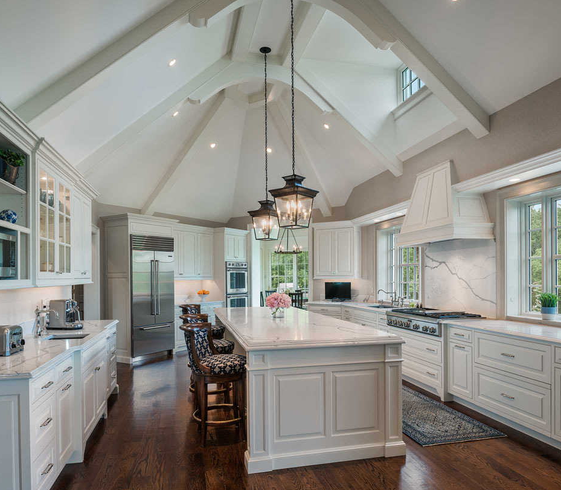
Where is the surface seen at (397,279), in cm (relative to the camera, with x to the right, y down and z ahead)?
(208, 61, 699)

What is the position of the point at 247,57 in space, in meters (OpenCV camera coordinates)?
(-0.47, -2.65, 5.56)

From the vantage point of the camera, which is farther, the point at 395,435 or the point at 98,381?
the point at 98,381

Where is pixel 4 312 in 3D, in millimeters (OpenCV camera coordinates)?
(-2387, 584, 3397)

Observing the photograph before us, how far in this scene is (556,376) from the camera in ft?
10.2

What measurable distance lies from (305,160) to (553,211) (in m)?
4.53

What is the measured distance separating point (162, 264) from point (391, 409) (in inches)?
204

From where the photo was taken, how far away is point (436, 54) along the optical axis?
397cm

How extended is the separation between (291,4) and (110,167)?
3719 mm

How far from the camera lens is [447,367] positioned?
4.38 metres

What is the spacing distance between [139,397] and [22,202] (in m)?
2.70

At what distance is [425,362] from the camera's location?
4735 millimetres

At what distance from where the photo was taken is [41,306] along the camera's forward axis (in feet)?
13.8

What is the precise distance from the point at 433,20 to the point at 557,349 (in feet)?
10.0

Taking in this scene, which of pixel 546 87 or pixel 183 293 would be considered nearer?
pixel 546 87

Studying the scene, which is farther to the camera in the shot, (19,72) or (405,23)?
(405,23)

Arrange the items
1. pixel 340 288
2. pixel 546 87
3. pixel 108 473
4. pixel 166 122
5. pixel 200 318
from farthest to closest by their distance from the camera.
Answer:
pixel 340 288 → pixel 166 122 → pixel 200 318 → pixel 546 87 → pixel 108 473

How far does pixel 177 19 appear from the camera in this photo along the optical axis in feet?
11.8

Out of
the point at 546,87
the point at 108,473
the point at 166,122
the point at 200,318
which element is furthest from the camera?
the point at 166,122

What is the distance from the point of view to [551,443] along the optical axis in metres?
3.24

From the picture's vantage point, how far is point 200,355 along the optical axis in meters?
3.62

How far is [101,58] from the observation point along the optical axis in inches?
141

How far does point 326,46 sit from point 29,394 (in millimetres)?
5186
